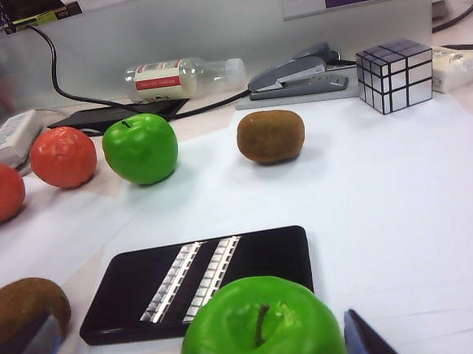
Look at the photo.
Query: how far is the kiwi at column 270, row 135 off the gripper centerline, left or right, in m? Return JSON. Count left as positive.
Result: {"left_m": -0.039}
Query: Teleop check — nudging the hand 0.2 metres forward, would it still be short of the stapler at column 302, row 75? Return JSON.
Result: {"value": true}
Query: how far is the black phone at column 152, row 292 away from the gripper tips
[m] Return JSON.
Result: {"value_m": 0.193}
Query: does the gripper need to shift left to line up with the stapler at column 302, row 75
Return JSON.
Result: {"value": false}
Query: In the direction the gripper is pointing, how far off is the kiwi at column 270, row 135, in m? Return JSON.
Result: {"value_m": 0.264}
